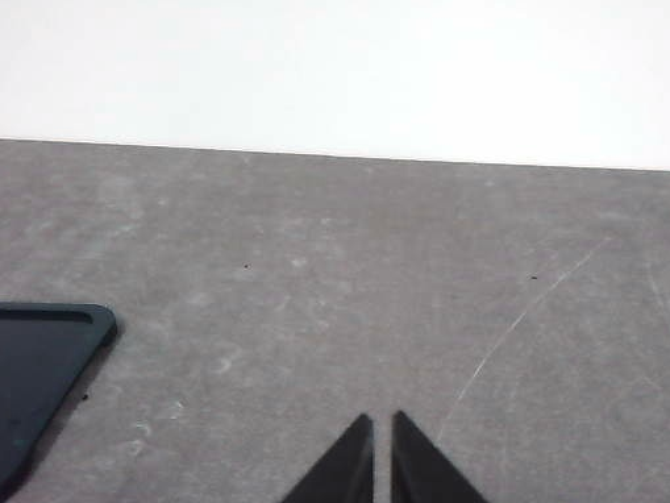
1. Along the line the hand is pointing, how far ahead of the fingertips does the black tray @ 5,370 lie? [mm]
186 millimeters.
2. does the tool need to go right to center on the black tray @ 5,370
No.
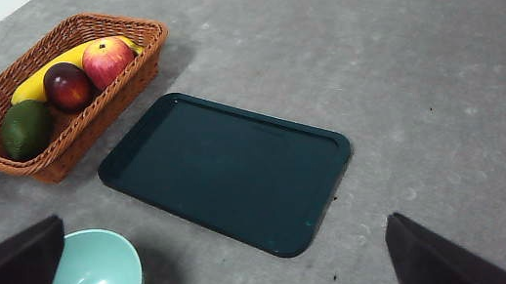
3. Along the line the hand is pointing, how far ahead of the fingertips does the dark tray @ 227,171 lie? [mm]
336 millimeters.
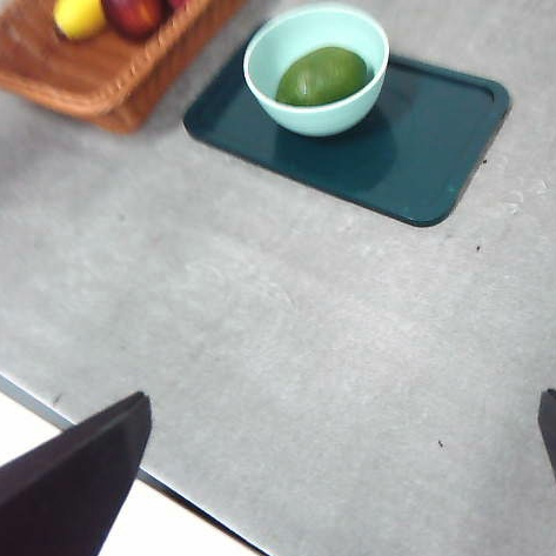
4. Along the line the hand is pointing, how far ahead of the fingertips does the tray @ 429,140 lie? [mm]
362 millimeters.
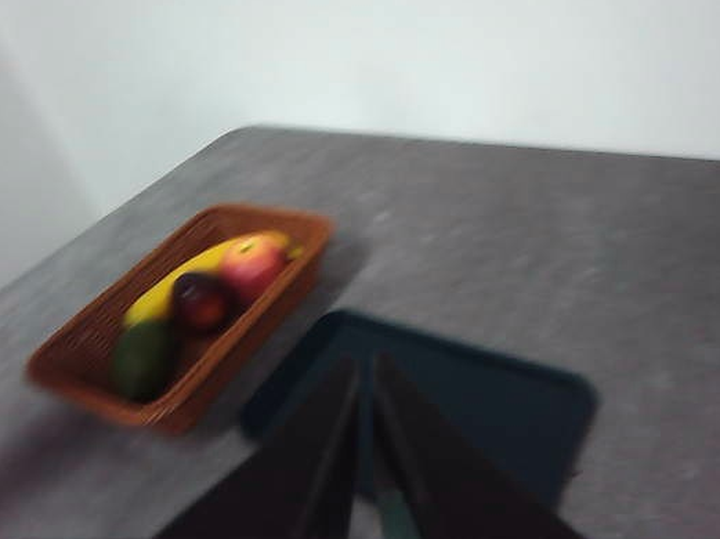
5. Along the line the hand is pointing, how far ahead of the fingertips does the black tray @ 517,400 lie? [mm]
306 millimeters.
